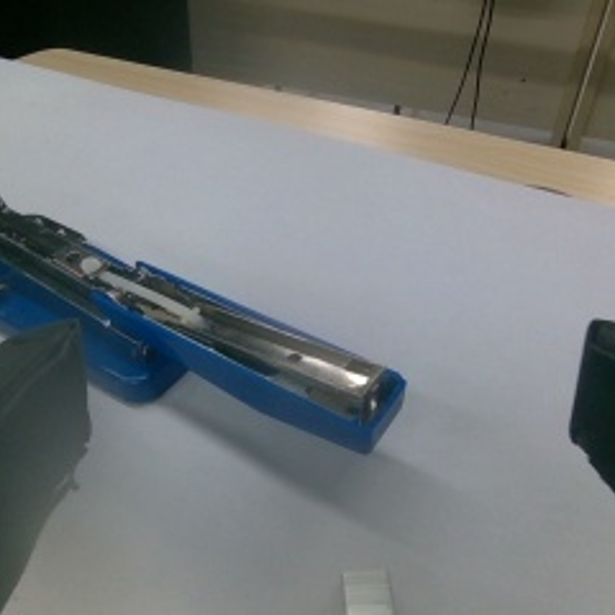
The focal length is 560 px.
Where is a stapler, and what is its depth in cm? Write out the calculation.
Position in the image: (172, 329)
Endpoints: (131, 401), (186, 280)
Span in pixels = sqrt((186 - 131)^2 + (401 - 280)^2) = 133 px
Real span: about 4.8 cm
Depth = focal length * real span / span in pixels = 560 * 4.8 / 133 = 20.2 cm
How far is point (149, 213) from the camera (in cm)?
30.0
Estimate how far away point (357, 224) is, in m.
0.285
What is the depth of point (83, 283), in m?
0.209
